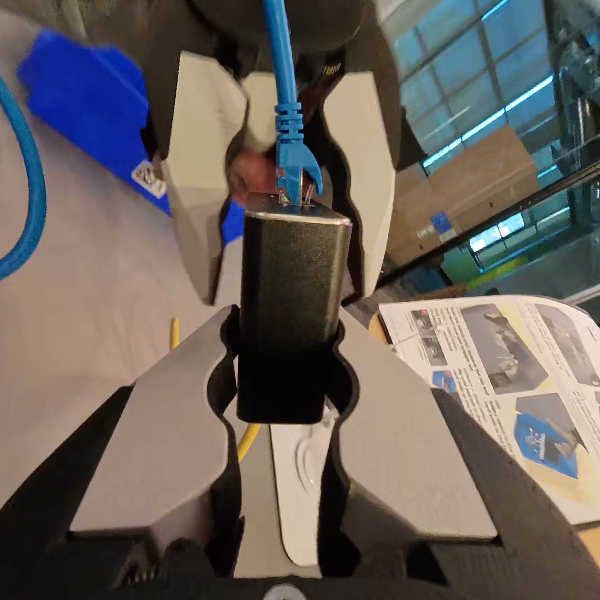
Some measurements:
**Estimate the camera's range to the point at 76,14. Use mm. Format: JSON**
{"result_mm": 229}

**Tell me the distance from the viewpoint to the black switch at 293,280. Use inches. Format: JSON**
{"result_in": 4.0}

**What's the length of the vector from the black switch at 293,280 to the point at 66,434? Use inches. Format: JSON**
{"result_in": 10.9}

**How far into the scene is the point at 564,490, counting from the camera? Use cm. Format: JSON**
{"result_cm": 39.9}

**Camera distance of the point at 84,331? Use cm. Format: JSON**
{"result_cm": 33.7}

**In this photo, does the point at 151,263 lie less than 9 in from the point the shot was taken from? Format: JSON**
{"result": false}

